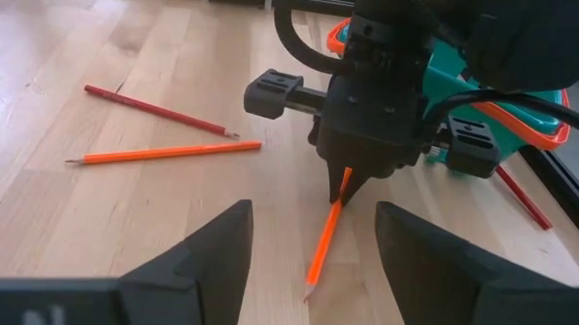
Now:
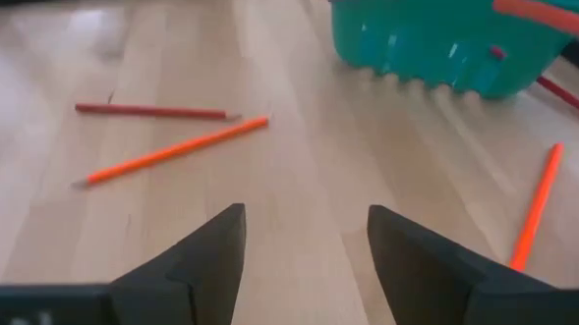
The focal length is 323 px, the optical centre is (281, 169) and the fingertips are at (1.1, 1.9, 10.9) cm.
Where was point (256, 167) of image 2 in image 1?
[242, 185]
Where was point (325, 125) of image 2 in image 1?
[312, 162]
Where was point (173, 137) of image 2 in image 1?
[172, 140]
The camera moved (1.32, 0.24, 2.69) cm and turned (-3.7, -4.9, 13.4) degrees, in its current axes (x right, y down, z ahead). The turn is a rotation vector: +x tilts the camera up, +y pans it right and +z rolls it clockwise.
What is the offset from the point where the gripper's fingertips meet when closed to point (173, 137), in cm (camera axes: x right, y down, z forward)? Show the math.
Match in image 1: (172, 140)
Lens distortion: small
Without the rotation = (172, 140) rotated by (3.7, 4.9, -13.4) degrees = (195, 142)
Parallax in x = 195 - 173 = 22 px
Pixels from centre = 195 - 281 = -86 px
Depth = (focal length * move right - pixels from centre * move ahead) / parallax = (323 * 1.32 - (-86) * 2.69) / 22 = (426.36 - (-231.34)) / 22 = 657.7 / 22 = 29.9 cm
Right of the camera = (x - centre x) * depth / focal length = (173 - 281) * 29.9 / 323 = -10.0 cm
Down from the camera = (y - centre y) * depth / focal length = (137 - 169) * 29.9 / 323 = -3.0 cm
Offset = (right, down, depth) - fingertips = (-10.0, -3.0, 29.9) - (1.1, 1.9, 10.9) = (-11.1, -4.9, 19.0) cm
Is that point where the fingertips would close? no
